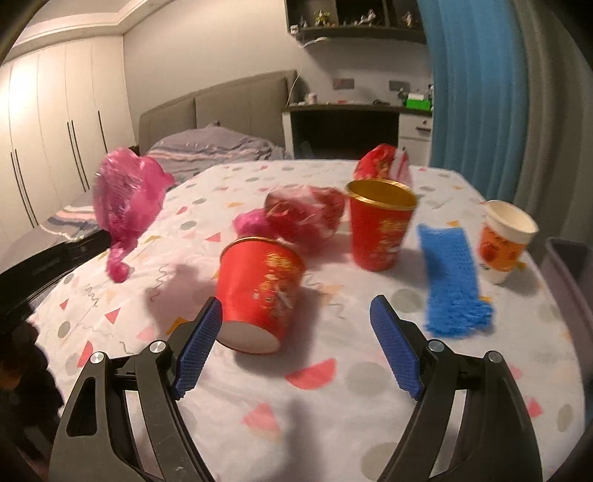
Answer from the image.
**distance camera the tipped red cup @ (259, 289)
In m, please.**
0.161 meters

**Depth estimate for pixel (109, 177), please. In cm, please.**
15.0 centimeters

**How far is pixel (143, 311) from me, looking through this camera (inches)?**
8.1 inches

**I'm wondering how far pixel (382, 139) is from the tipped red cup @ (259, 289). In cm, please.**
140.7 centimeters

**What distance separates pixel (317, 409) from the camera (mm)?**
124 millimeters

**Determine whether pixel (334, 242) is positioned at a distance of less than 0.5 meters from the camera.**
Yes

